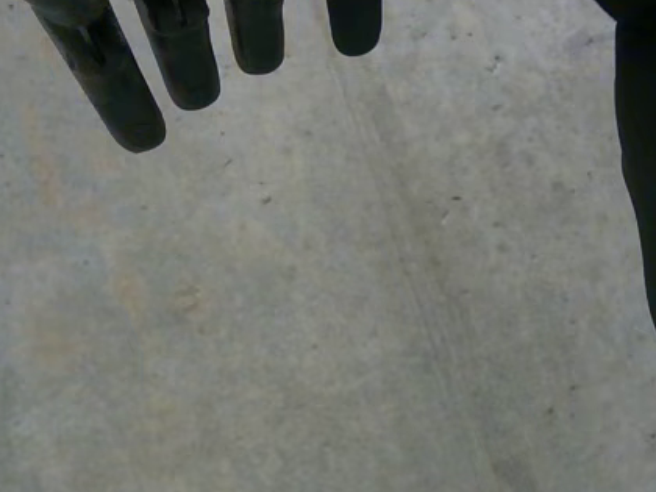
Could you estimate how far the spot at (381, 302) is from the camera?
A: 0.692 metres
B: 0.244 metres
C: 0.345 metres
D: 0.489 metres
A
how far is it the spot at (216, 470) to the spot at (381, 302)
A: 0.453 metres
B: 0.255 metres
B
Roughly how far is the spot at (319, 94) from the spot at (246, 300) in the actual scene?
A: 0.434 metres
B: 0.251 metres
B
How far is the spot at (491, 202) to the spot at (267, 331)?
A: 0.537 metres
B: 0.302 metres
B
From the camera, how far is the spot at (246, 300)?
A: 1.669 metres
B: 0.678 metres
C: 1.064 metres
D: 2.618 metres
B
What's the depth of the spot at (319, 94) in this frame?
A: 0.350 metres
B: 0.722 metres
B
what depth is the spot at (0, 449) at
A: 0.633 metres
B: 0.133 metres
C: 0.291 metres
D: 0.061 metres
A
